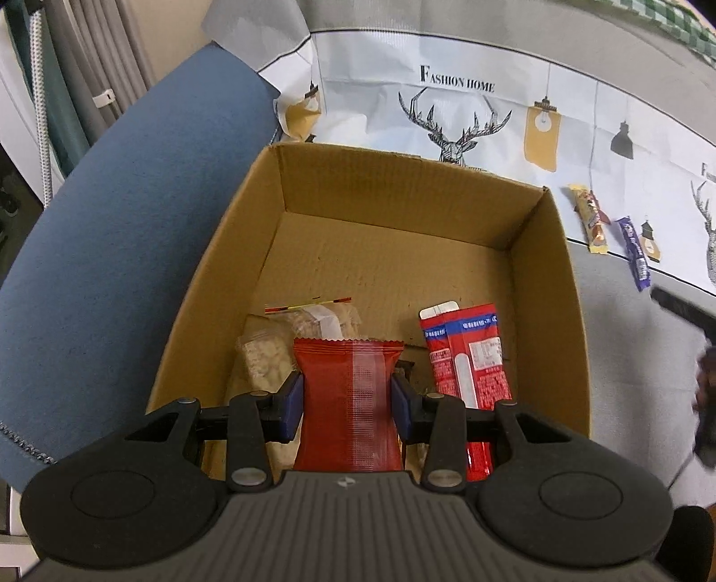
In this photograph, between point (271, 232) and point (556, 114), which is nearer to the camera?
point (271, 232)

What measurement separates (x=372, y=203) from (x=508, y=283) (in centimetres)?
16.7

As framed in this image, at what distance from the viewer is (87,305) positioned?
7.26 inches

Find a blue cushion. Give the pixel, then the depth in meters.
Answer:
[121, 224], 0.218 meters

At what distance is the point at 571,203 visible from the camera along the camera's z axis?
16.21 inches

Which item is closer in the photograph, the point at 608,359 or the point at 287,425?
the point at 287,425

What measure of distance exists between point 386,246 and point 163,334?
23.3 cm

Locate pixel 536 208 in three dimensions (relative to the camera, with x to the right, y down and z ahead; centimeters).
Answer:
(18.3, -8.8, 27.8)

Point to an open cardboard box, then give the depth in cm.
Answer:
[544, 287], 25.8 cm

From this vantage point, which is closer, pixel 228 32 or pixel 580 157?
pixel 228 32

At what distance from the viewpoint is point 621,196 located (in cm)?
40.0

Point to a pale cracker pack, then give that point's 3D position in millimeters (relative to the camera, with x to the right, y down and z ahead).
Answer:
[264, 363], at (-67, 51, 256)

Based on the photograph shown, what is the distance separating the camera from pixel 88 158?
0.790 ft

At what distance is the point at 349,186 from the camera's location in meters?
0.316

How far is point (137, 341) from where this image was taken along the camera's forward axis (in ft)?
0.680

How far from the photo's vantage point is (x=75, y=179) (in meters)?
0.225

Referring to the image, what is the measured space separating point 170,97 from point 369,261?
30.7 centimetres

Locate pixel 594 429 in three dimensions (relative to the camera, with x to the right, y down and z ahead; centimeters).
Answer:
(27.0, 14.3, 26.9)

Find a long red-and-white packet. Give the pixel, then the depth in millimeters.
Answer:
(468, 358), 236 millimeters

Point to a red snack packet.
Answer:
(348, 403)

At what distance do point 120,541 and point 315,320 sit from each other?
0.216 meters

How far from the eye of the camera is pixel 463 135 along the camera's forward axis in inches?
17.88
